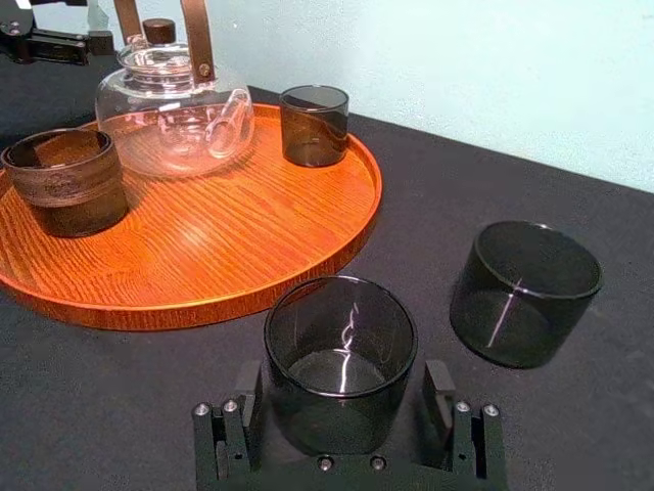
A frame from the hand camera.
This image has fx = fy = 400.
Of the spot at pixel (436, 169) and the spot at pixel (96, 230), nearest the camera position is the spot at pixel (96, 230).
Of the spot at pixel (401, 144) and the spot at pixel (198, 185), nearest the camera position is the spot at pixel (198, 185).
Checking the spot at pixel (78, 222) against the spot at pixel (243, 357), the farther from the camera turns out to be the spot at pixel (78, 222).
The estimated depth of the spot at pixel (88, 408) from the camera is 0.201 metres.
